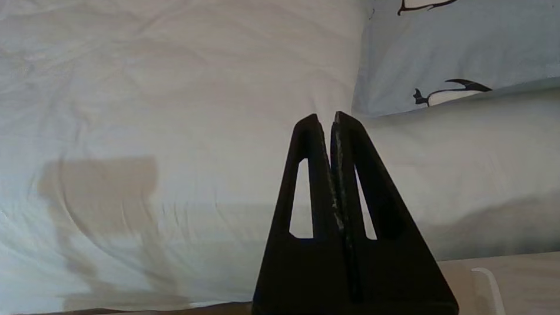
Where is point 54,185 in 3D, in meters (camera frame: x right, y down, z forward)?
(-0.260, 0.032, 0.459)

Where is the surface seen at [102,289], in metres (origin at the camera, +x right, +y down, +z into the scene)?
(-0.234, 0.175, 0.528)

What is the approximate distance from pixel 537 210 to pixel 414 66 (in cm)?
22.0

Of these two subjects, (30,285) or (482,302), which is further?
(30,285)

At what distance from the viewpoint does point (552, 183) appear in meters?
0.423

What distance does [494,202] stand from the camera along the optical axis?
1.387ft

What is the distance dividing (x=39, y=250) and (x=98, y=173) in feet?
0.395

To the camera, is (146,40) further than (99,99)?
Yes

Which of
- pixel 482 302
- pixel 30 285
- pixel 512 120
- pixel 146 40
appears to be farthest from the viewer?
pixel 146 40

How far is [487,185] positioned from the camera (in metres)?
0.426

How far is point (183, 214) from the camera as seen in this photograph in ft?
1.478

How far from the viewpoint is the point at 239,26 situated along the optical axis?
0.646 meters

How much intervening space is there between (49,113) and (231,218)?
0.292m

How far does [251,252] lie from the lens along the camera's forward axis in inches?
18.60

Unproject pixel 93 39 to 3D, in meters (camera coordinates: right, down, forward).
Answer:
(-0.309, -0.196, 0.645)

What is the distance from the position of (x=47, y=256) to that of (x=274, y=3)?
528mm

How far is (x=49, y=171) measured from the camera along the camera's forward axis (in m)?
0.468

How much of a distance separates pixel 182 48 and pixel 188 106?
142mm

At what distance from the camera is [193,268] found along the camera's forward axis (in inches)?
19.52

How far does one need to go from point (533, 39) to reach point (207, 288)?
1.652ft

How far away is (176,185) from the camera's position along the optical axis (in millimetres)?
451

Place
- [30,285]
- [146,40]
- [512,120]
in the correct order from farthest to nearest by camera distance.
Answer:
[146,40]
[30,285]
[512,120]

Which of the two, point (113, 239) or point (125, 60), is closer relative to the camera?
point (113, 239)
